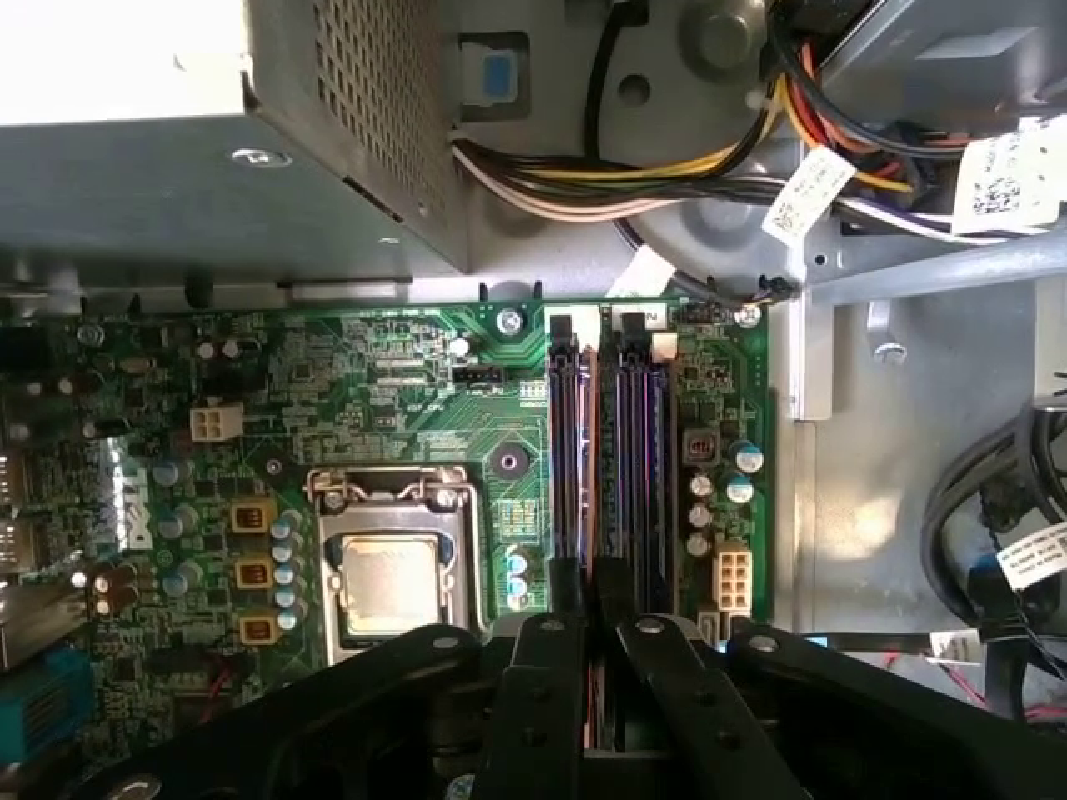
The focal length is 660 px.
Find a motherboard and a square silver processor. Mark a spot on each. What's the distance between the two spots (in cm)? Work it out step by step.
Motherboard: pixel (245, 499), depth ≈ 20.7 cm
Square silver processor: pixel (390, 595), depth ≈ 20.7 cm
Offset in the image plane ≈ 5.5 cm
Depth offset = 20.7 - 20.7 = 0.0 cm
Distance = √(offset in the image plane² + depth offset²) = √(5.5² + 0.0²) = 5.5 cm
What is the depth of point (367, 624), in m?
0.209
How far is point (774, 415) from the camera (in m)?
0.212
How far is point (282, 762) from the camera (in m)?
0.080
